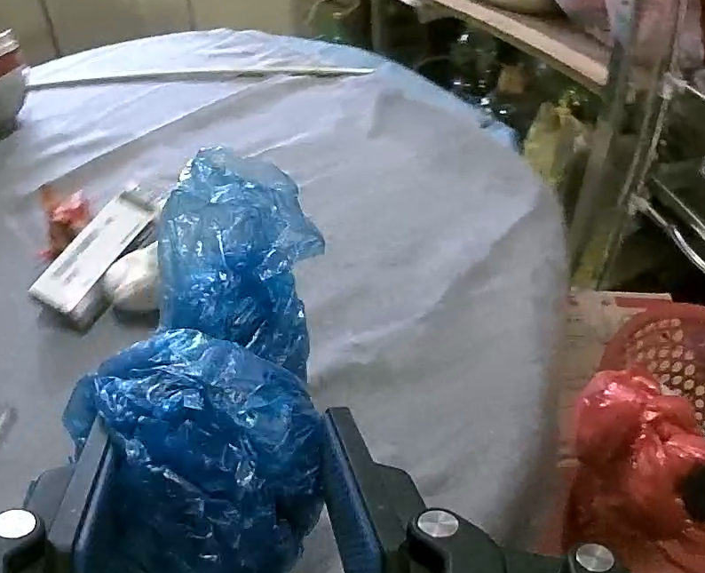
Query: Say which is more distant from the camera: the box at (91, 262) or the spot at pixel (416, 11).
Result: spot at pixel (416, 11)
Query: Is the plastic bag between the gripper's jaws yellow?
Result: No, it's blue.
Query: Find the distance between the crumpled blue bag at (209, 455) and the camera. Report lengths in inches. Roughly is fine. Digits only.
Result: 4
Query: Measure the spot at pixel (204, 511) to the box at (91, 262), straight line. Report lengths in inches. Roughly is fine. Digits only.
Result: 12
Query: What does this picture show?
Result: A gripper's dark jaws are around a crumpled plastic bag on a cloth-covered round table, with a few small items nearby and a shelf and a red basket off to the right.
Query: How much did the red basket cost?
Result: Can't tell from the photo.
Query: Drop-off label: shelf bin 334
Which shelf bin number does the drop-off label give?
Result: The label gives shelf bin 334.
